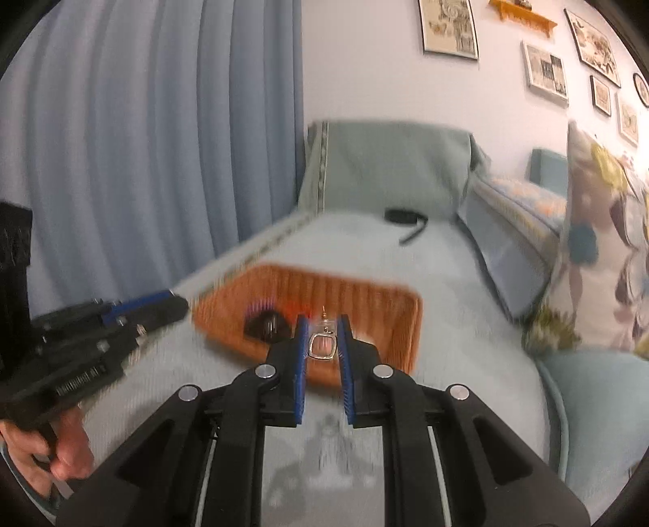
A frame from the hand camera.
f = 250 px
Prompt: the spot at column 431, row 86 further than 200 centimeters from cam
Reply YES or NO.
Response: NO

Prompt: the spot at column 428, row 170 further than 150 centimeters from cam
Reply YES or NO.
Response: NO

Prompt: the spot at column 151, row 200 further than 100 centimeters from cam
Reply YES or NO.
Response: NO

Prompt: the spot at column 198, row 67 further than 30 centimeters from cam
Reply YES or NO.
Response: YES

Prompt: the spot at column 379, row 185 further than 49 centimeters from cam
Reply YES or NO.
Response: YES

Prompt: the spot at column 137, row 281 further than 100 centimeters from cam
Reply YES or NO.
Response: NO

Prompt: Need depth of the spot at column 317, row 154 from the camera. Use a full sentence.
Response: The estimated depth of the spot at column 317, row 154 from the camera is 112 centimeters.

